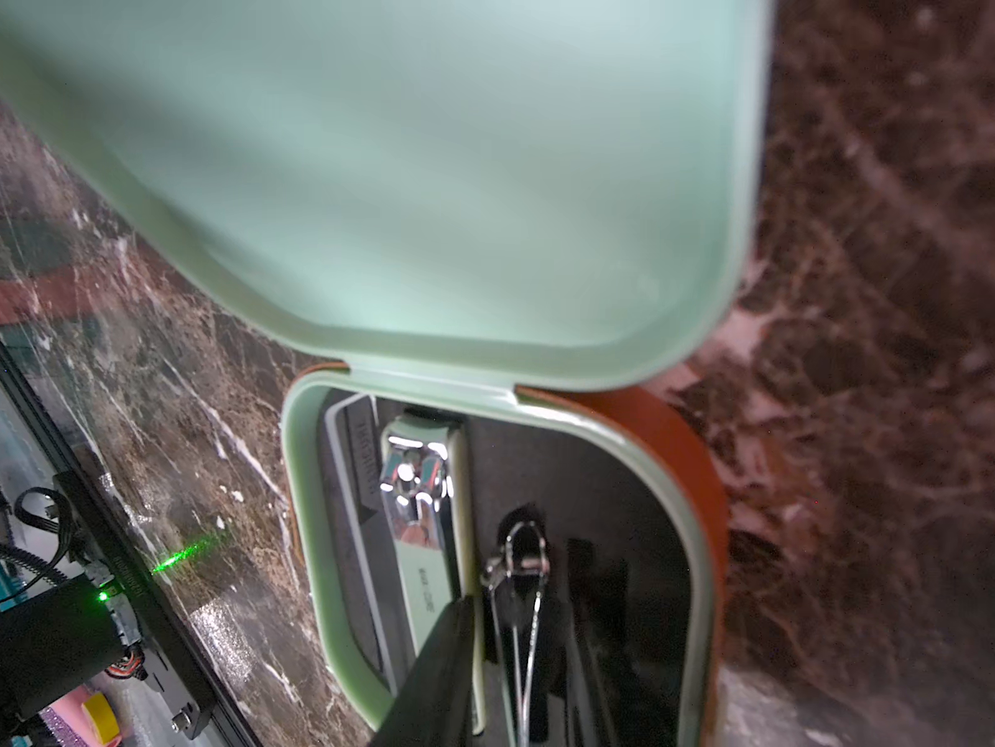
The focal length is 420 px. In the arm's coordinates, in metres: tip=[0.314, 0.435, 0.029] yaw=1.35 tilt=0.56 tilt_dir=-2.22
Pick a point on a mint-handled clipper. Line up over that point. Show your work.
Mint-handled clipper: at (422, 536)
Going straight down, the gripper lands at: (517, 622)
Offset right in the image ≈ -0.018 m
Offset up in the image ≈ 0.020 m
Image right, in the arm's axes = (cos(yaw), sin(yaw)) = (cos(1.35), sin(1.35)) = (0.219, 0.976)
Image up, in the arm's axes = (-sin(yaw), cos(yaw)) = (-0.976, 0.219)
Move = offset right × image right + offset up × image up = -0.018 × (0.219, 0.976) + 0.020 × (-0.976, 0.219) = (-0.023, -0.013) m
New position = tip + move = (0.314, 0.435) + (-0.023, -0.013) = (0.291, 0.422) m
Length of the move = √((-0.023)² + (-0.013)²) = 0.026 m
Lined up to begin with (within 0.02 m)? 0.026 ≥ 0.02, so no
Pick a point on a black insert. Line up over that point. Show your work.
Black insert: at (568, 465)
Going straight down, the gripper lands at: (517, 622)
Offset right in the image ≈ 0.012 m
Offset up in the image ≈ 0.039 m
Image right, in the arm's axes = (cos(yaw), sin(yaw)) = (cos(1.35), sin(1.35)) = (0.219, 0.976)
Image up, in the arm's axes = (-sin(yaw), cos(yaw)) = (-0.976, 0.219)
Move = offset right × image right + offset up × image up = 0.012 × (0.219, 0.976) + 0.039 × (-0.976, 0.219) = (-0.035, 0.020) m
New position = tip + move = (0.314, 0.435) + (-0.035, 0.020) = (0.279, 0.455) m
Length of the move = √((-0.035)² + 0.020²) = 0.040 m
Lined up to begin with (within 0.02 m)? 0.040 ≥ 0.02, so no
